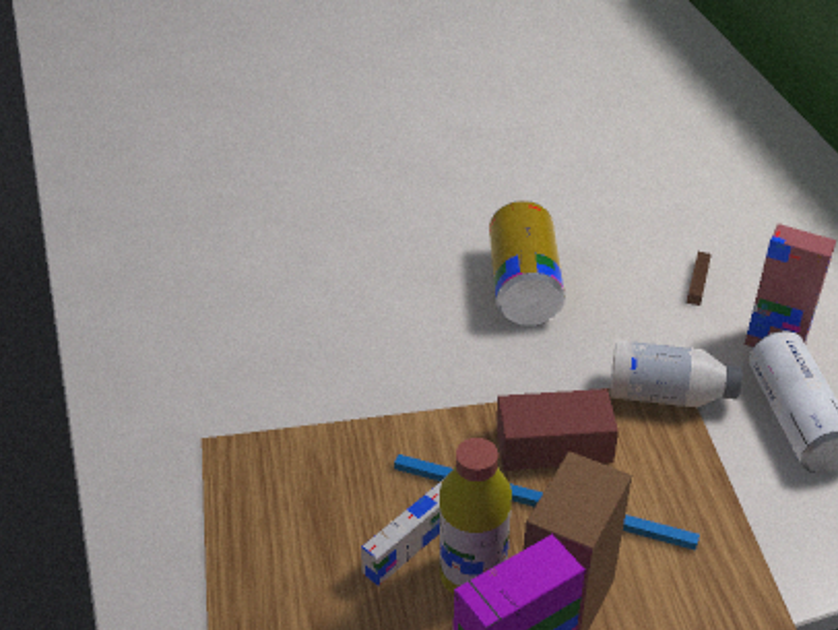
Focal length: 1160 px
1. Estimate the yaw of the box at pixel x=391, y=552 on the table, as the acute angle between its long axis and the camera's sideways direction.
46°
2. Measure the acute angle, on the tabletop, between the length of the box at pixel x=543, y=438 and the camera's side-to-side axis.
4°
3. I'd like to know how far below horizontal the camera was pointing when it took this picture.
42°
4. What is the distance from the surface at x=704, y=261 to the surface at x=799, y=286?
0.16 m
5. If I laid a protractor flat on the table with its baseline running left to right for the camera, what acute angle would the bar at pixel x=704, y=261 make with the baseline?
72°
